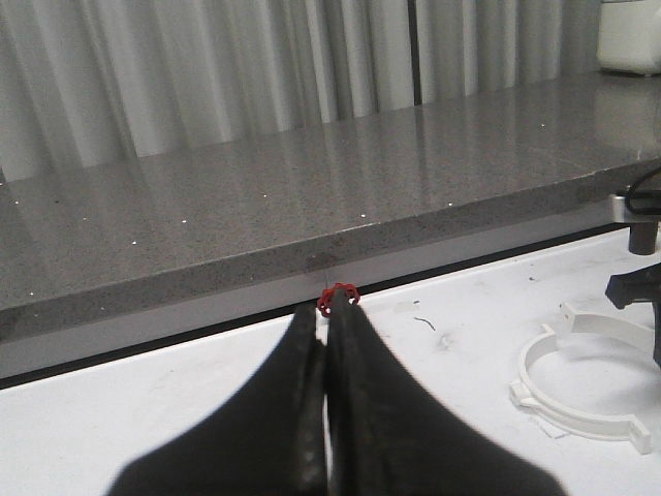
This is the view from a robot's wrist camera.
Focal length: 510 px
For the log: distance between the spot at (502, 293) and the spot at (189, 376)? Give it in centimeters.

The distance is about 37.1cm.

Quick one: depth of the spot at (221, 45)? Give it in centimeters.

The camera is 109.6cm from the spot at (221, 45).

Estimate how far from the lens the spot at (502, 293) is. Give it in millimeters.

It's roughly 608mm from the lens.

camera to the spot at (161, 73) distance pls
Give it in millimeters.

Roughly 1108mm.

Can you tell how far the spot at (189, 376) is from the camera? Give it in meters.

About 0.549m.

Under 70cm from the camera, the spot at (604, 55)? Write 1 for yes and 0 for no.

0

